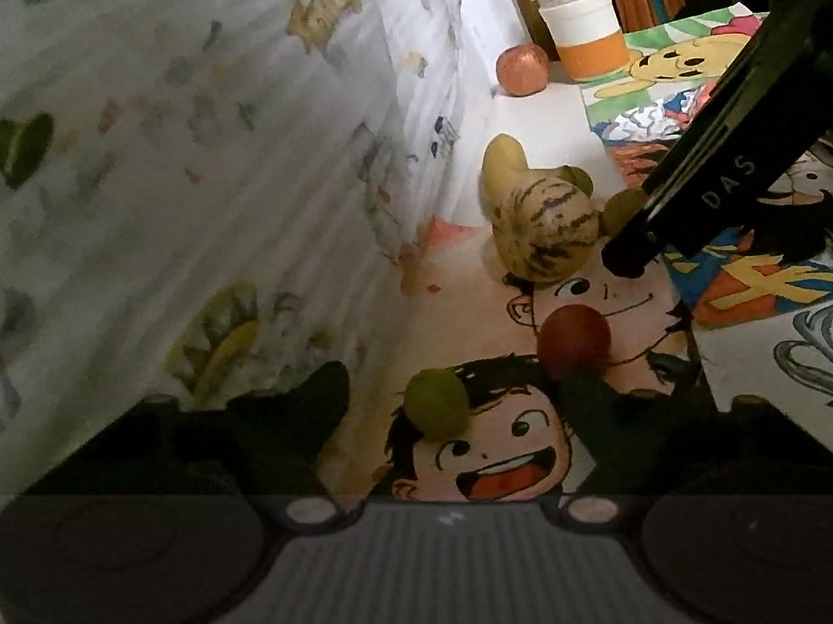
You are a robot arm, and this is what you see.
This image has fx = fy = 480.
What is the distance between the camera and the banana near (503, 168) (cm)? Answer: 31.4 cm
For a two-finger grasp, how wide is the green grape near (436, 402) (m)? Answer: 0.025 m
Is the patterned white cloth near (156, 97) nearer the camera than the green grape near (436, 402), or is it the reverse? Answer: The patterned white cloth
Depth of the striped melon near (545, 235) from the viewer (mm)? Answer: 216 mm
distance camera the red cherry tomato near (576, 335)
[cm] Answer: 17.4 cm
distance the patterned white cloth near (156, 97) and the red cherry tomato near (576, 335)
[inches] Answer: 6.2 in
